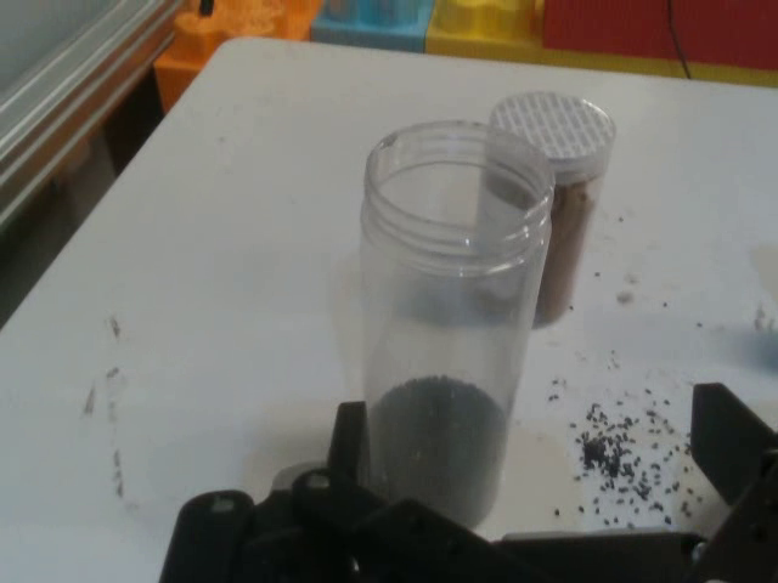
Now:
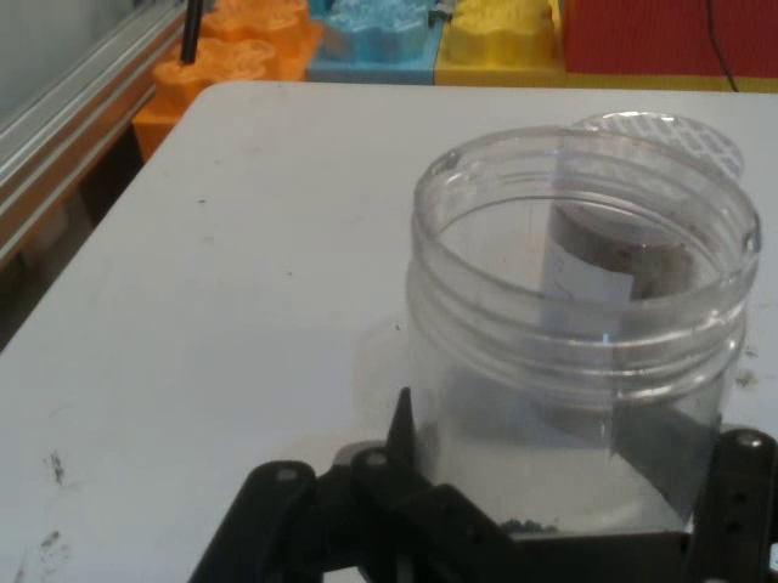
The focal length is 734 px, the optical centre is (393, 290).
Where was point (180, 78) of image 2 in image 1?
[198, 28]
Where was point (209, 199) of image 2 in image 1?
[227, 138]
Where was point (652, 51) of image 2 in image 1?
[618, 34]
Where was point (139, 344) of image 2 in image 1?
[172, 246]
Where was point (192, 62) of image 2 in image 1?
[209, 14]
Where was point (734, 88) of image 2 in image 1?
[687, 73]
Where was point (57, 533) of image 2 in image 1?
[117, 369]
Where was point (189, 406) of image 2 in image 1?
[211, 292]
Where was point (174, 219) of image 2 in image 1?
[198, 152]
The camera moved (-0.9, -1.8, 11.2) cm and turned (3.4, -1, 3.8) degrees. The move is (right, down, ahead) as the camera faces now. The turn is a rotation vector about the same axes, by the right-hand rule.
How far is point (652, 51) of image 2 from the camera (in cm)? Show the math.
In image 1: (618, 34)
Lens distortion: small
With the camera's turn undone = (618, 34) rotated by (-3.4, 1, -3.8) degrees = (612, 66)
Parallax in x = 612 − 652 = -40 px
Pixels from centre = 612 − 393 = 219 px
Depth = (focal length × move right − pixels from centre × move ahead) / parallax = (734 × (-0.9) − 219 × 11.2) / (-40) = (-660.6 − 2452.8) / (-40) = -3113.4 / (-40) = 77.8 cm
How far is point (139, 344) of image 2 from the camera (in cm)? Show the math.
In image 1: (172, 246)
Lens distortion: small
With the camera's turn undone = (172, 246) rotated by (-3.4, 1, -3.8) degrees = (185, 304)
Parallax in x = 185 − 139 = 46 px
Pixels from centre = 185 − 393 = -208 px
Depth = (focal length × move right − pixels from centre × move ahead) / parallax = (734 × (-0.9) − (-208) × 11.2) / 46 = (-660.6 − (-2329.6)) / 46 = 1669 / 46 = 36.3 cm
